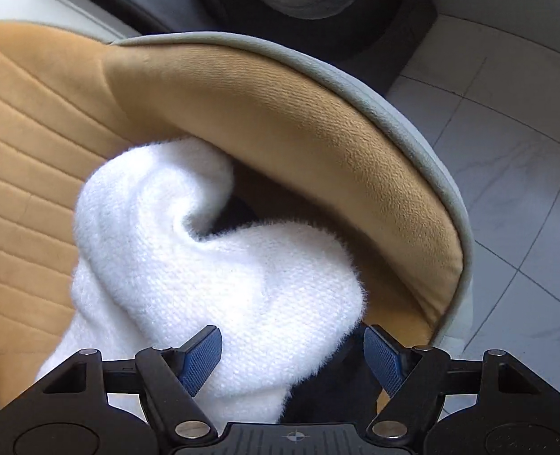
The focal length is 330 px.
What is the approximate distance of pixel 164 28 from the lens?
415 millimetres

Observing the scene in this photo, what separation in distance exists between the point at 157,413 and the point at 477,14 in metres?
0.996

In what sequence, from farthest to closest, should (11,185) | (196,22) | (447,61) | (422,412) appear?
(447,61) → (196,22) → (11,185) → (422,412)

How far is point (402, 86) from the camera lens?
76.3 centimetres

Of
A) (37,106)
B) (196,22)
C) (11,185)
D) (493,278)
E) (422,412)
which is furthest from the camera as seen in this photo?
(493,278)

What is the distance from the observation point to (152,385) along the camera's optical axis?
71 millimetres

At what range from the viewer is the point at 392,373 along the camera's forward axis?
94mm

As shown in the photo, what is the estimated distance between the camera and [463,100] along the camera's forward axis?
66.1 cm

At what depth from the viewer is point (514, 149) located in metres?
0.568

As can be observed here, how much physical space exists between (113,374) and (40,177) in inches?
16.21

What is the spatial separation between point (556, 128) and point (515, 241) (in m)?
0.287

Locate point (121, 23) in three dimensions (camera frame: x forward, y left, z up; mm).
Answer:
(406, 246, 320)

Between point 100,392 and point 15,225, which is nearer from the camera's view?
point 100,392

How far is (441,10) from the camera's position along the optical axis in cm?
72.0

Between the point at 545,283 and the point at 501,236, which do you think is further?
the point at 501,236

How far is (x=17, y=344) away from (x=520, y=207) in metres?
0.944

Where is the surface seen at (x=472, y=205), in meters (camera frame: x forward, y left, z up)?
(0.596, -0.387, 0.049)

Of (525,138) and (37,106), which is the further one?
(525,138)

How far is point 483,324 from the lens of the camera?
1.706 feet

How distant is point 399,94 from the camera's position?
0.762 m

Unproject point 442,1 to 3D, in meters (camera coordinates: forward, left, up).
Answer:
(0.684, -0.432, 0.630)

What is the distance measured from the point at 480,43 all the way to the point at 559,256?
1.882 feet

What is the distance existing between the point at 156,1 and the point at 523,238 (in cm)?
74.5
